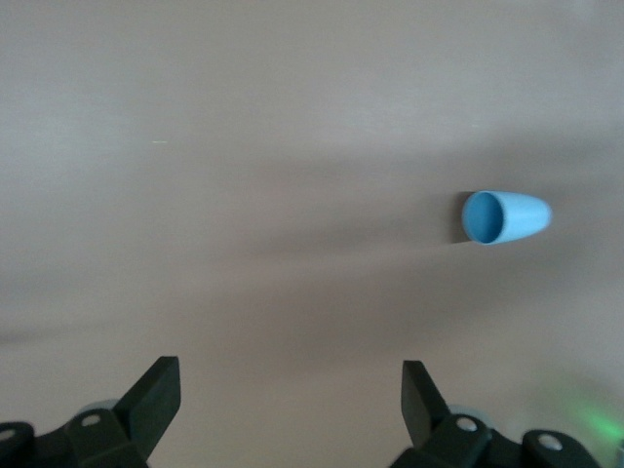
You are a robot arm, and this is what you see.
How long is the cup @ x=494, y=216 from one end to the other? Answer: close to 13.3 centimetres
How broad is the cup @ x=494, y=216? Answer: Probably around 7.0 centimetres.
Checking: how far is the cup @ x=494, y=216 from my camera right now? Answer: Maybe 57.7 centimetres.
